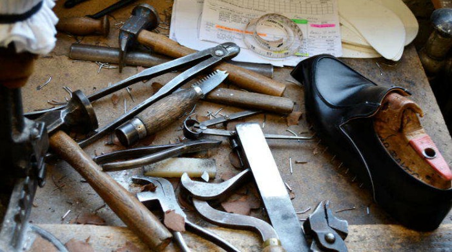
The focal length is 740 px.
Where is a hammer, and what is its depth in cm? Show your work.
Position in the image: (179, 52)
Edges: (124, 24), (281, 93)
Span in pixels = √((281 − 124)² + (93 − 24)²) = 171 px
Real span ≈ 22.4 cm
Distance = focal length × real span / span in pixels = 740 × 22.4 / 171 = 96.9 cm
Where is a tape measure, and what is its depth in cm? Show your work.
Position in the image: (273, 36)
Edges: (243, 32), (301, 39)
Span in pixels = √((301 − 243)² + (39 − 32)²) = 58 px
Real span ≈ 8.2 cm
Distance = focal length × real span / span in pixels = 740 × 8.2 / 58 = 104.6 cm
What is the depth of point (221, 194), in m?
0.825
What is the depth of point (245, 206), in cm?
84.4
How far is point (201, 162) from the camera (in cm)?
86.3
